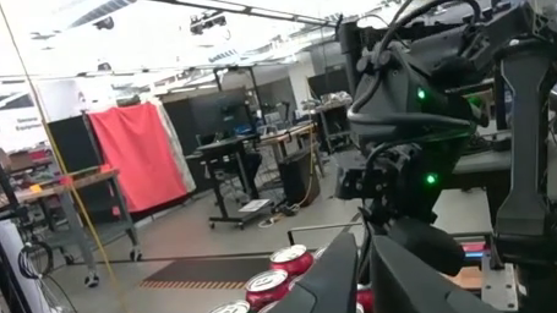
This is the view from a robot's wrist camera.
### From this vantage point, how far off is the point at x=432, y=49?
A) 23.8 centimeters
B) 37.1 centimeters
B) 37.1 centimeters

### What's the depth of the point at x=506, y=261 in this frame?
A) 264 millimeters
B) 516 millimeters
B) 516 millimeters

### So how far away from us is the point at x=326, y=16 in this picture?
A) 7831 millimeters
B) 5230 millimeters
B) 5230 millimeters

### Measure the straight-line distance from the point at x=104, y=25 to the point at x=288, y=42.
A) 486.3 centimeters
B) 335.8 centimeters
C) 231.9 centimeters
C) 231.9 centimeters

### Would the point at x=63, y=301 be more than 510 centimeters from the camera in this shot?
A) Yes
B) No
B) No

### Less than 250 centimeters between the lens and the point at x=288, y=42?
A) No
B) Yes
A) No

